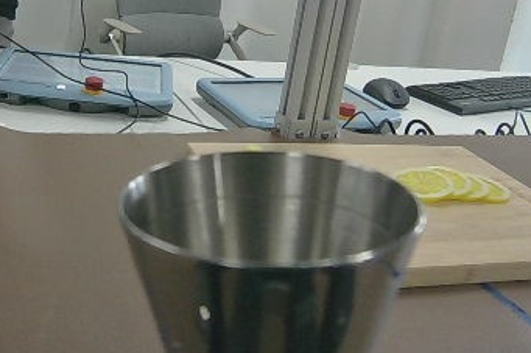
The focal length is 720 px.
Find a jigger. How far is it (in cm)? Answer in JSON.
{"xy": [270, 339], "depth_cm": 10.1}
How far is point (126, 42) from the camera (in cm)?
238.8
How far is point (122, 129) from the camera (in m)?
1.035
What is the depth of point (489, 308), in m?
0.520
